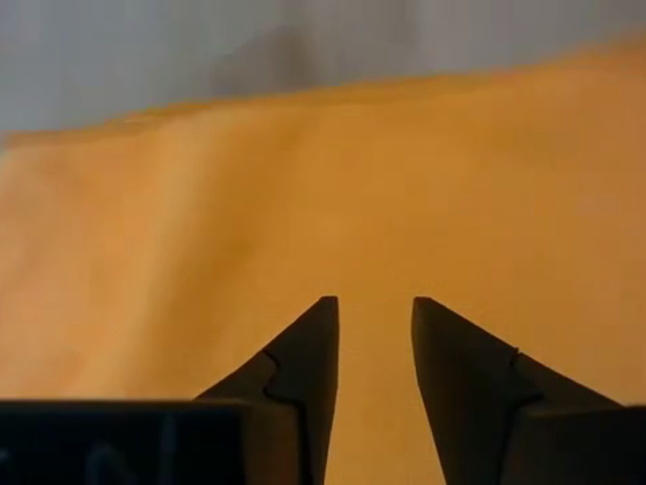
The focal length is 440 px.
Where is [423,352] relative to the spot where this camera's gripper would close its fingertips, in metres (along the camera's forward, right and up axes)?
(-0.015, 0.006, -0.004)

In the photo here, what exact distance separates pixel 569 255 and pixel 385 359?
0.072 metres

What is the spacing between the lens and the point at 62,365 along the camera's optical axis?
0.660 feet

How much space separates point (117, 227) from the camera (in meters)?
0.205

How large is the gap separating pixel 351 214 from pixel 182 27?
13.5cm

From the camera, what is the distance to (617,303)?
0.439 ft

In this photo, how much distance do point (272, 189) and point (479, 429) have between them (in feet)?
0.433

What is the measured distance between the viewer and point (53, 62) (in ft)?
0.804

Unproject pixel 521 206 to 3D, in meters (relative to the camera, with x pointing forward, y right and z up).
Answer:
(0.149, 0.070, 0.012)

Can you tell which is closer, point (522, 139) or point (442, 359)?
point (442, 359)

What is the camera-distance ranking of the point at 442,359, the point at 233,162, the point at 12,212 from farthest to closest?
the point at 12,212 > the point at 233,162 > the point at 442,359

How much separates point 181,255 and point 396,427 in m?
0.109

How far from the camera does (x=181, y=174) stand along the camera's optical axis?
0.193 m

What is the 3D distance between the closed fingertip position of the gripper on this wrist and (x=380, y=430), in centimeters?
6.2

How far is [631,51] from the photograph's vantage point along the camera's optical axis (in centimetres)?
14.7

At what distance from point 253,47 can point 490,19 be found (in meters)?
0.103

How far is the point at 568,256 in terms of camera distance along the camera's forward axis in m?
0.141

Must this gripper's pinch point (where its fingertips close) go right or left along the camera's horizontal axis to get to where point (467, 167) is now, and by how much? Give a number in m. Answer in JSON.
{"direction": "right", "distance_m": 0.038}

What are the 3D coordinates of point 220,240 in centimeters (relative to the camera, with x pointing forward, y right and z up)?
(18.2, -4.2, 0.1)

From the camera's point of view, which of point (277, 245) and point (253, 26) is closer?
point (277, 245)

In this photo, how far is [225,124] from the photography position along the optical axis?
190 millimetres

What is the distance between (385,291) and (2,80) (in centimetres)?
25.3

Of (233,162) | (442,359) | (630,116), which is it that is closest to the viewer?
(442,359)

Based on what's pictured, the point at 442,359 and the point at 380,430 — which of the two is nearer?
the point at 442,359

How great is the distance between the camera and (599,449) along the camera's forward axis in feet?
0.134

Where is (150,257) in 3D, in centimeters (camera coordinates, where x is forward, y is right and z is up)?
(19.1, -7.4, -0.7)

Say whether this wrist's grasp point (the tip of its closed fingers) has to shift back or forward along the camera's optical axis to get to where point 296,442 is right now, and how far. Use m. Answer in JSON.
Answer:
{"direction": "back", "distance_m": 0.055}
